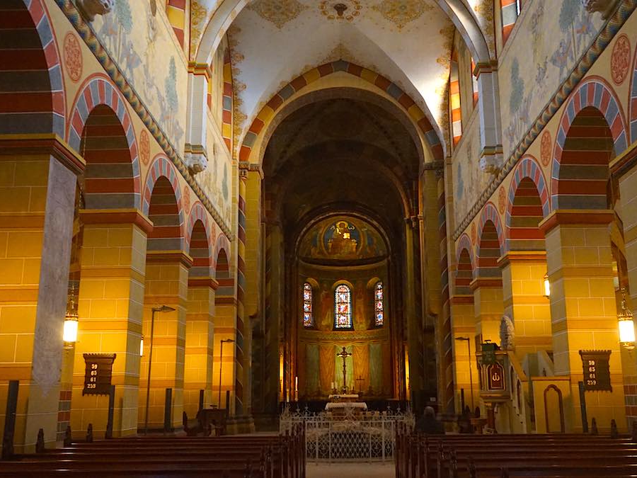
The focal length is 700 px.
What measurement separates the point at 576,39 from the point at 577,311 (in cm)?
377

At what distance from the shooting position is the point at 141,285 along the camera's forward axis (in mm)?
10260

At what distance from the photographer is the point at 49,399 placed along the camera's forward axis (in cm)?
715

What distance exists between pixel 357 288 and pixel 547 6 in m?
26.3

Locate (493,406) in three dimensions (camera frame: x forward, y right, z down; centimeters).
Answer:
(1377, 347, 332)

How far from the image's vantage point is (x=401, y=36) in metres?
17.4

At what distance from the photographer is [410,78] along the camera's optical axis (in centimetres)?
1803

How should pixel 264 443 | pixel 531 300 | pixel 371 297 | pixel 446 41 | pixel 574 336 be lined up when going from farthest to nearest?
1. pixel 371 297
2. pixel 446 41
3. pixel 531 300
4. pixel 574 336
5. pixel 264 443

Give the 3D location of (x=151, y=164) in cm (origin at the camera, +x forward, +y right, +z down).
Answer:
(1082, -257, -114)

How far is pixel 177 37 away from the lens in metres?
12.6

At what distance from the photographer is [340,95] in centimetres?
1982

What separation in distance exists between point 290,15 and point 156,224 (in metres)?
7.06

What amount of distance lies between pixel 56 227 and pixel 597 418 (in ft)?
25.0

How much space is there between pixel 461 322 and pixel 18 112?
12.4 metres

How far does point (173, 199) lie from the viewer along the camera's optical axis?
12290 mm

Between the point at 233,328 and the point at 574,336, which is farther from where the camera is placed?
the point at 233,328

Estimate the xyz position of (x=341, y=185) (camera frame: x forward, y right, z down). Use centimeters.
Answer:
(3062, 101, -235)

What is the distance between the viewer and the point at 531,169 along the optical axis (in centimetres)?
1122

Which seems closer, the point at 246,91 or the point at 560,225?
the point at 560,225

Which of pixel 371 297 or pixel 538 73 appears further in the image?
pixel 371 297

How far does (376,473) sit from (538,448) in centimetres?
508

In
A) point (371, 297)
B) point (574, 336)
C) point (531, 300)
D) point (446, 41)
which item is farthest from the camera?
point (371, 297)

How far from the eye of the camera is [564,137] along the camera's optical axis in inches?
377
